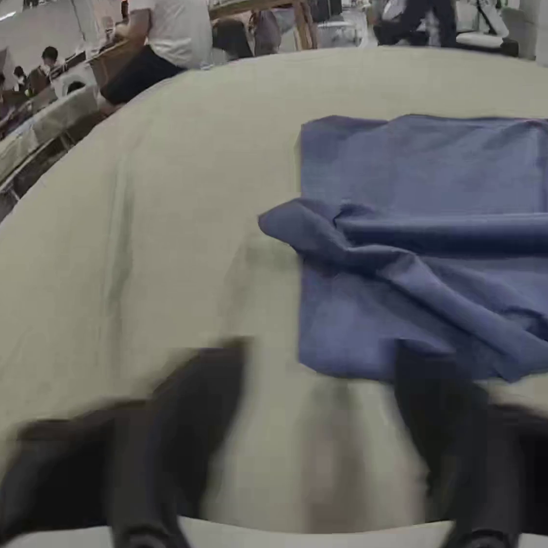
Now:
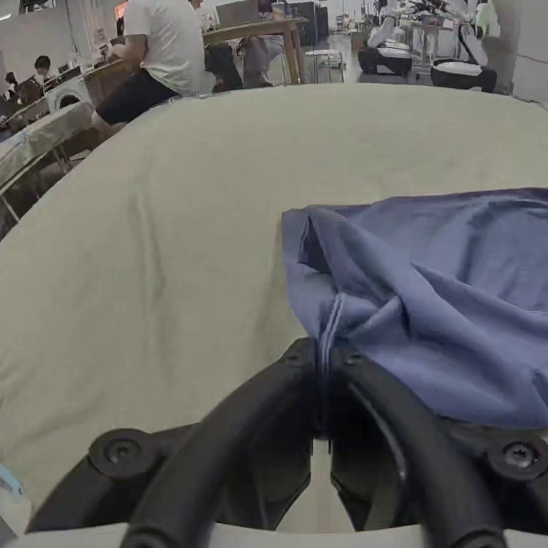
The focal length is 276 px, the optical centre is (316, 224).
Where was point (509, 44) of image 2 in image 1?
[530, 16]
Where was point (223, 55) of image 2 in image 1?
[236, 35]
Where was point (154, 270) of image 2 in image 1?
[121, 256]
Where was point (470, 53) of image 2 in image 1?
[490, 24]
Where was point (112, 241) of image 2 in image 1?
[86, 223]
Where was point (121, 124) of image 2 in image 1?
[123, 103]
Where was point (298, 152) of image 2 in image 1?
[309, 109]
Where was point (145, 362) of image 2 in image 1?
[98, 381]
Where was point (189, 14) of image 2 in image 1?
out of view
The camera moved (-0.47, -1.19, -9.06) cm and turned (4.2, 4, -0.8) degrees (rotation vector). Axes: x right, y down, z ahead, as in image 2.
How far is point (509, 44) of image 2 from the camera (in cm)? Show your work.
In image 1: (530, 16)
Lens distortion: too large to triangulate
Depth by eye ≈ 218.8 cm
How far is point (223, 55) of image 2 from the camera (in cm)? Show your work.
In image 1: (236, 35)
Lens distortion: too large to triangulate
Depth by eye ≈ 217.7 cm
